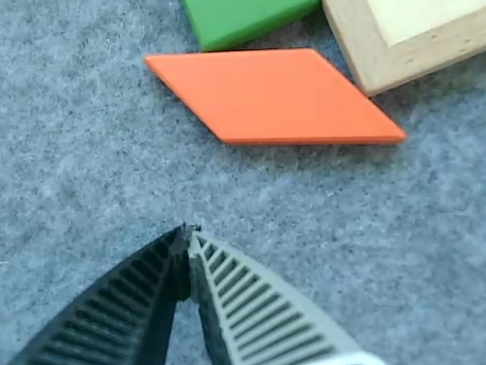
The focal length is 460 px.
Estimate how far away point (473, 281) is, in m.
0.122
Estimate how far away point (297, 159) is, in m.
0.133
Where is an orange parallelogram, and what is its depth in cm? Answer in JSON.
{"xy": [283, 96], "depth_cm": 12.4}
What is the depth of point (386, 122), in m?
0.118
